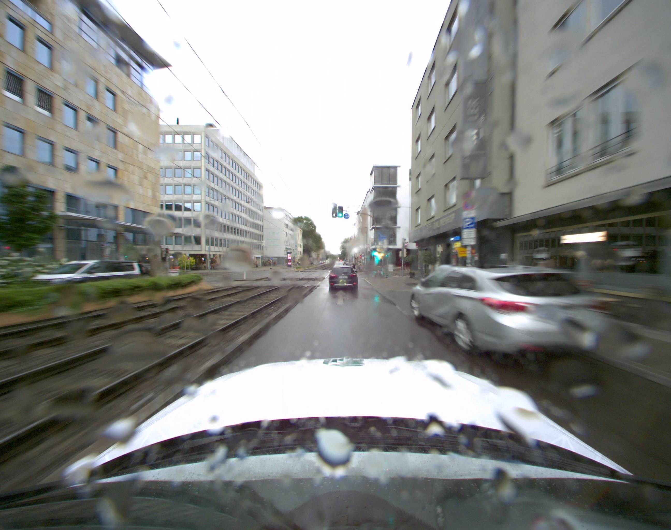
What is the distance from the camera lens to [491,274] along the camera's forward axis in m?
4.02

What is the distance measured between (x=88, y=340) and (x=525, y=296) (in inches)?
326

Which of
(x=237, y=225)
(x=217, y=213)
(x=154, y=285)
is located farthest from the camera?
(x=237, y=225)

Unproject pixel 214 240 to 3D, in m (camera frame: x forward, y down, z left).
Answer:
(53.58, -4.92, 26.91)

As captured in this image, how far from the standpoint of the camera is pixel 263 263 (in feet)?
258

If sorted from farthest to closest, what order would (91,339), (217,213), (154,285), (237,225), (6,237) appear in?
(237,225) > (217,213) > (6,237) > (154,285) > (91,339)

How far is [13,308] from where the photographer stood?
6.83 meters

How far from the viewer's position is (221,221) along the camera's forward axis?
56.9 metres

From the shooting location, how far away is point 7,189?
13.0m

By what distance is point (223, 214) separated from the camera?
58.6 m

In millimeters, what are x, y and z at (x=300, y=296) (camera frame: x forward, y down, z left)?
(11129, 1454, 1780)

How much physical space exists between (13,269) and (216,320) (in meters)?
13.7

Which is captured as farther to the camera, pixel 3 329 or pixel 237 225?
pixel 237 225

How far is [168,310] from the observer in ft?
28.2

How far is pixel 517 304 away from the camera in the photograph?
356cm

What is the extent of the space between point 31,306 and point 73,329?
6.84 feet

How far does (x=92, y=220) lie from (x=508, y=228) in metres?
26.7

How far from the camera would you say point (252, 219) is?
76123 mm

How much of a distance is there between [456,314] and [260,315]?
19.1 feet

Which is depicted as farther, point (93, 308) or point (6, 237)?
point (6, 237)

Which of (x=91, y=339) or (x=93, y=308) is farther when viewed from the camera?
(x=93, y=308)

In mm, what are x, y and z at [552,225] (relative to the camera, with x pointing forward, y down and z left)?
(7875, -1185, -6668)

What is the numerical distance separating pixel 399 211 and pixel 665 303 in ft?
123
